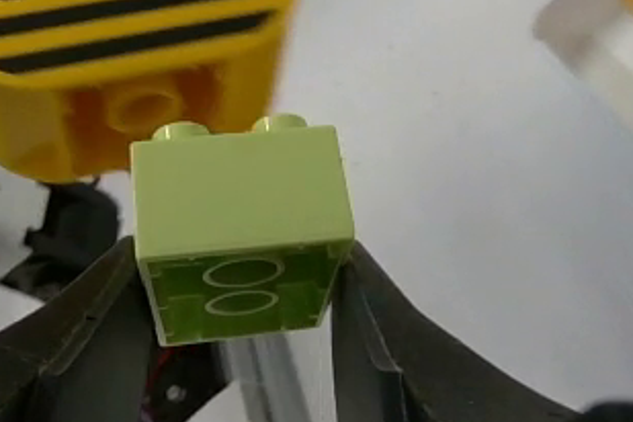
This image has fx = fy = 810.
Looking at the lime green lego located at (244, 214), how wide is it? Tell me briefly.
32 mm, roughly.
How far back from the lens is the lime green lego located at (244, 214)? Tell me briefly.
It's about 119 mm away.
